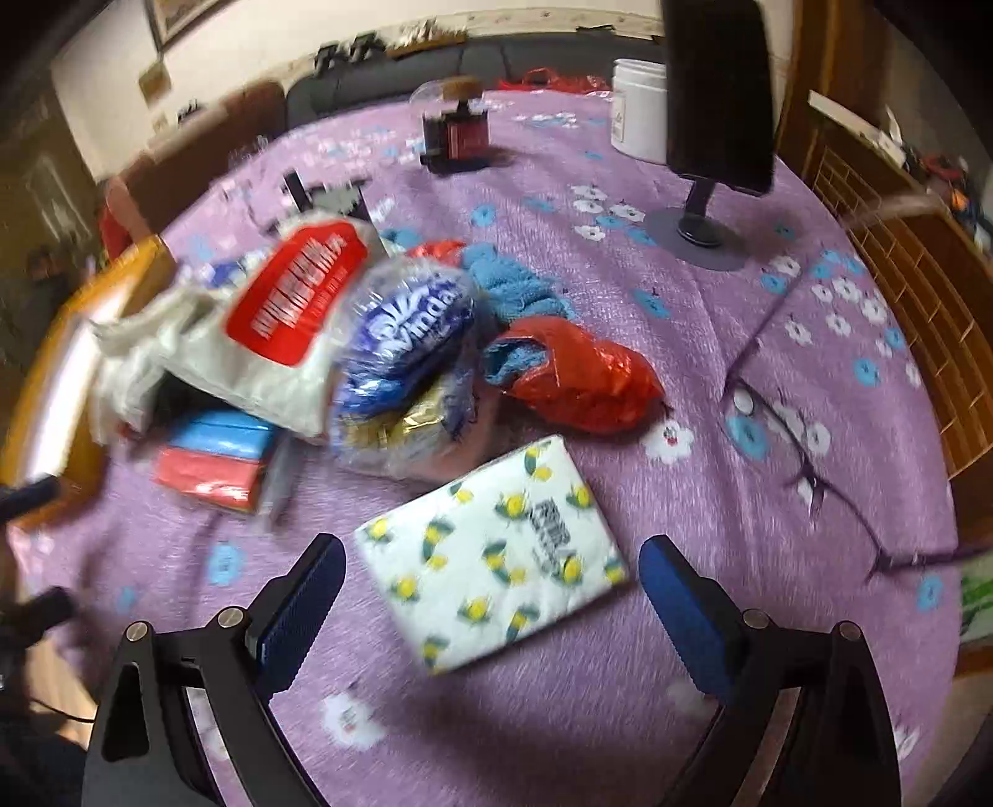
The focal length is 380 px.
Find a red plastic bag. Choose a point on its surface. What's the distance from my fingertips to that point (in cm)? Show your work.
Where the fingertips would meet: pixel (493, 533), depth ≈ 12.9 cm
Red plastic bag: pixel (584, 378), depth ≈ 12.4 cm
Ahead = object depth − fingertip depth = 12.4 − 12.9 = -0.5 cm
Right of the fingertips ≈ 3.0 cm
Down from the fingertips ≈ -5.3 cm
Straight-line distance = √(ahead² + right² + down²) = √((-0.5)² + 3.0² + (-5.3)²) = 6.1 cm
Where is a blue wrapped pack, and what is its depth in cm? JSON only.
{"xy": [410, 323], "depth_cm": 11.9}
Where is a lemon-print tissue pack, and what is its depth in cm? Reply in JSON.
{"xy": [491, 552], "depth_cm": 11.1}
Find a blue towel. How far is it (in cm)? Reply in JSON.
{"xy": [516, 286], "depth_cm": 15.2}
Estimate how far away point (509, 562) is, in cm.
11.0
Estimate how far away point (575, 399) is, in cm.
13.0
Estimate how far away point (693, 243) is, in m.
0.217
